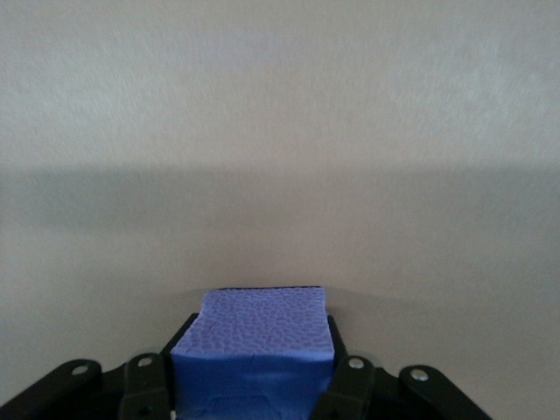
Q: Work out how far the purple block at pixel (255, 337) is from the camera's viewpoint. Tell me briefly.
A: Close to 12.7 centimeters.
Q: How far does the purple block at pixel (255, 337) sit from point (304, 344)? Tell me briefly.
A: About 1.9 centimeters, straight-line.
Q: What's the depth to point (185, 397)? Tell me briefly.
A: 12.0 centimeters from the camera.
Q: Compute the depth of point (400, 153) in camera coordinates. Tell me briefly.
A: 15.3 centimeters or so.
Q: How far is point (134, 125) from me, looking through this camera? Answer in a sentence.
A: It's roughly 15.9 centimeters from the lens.
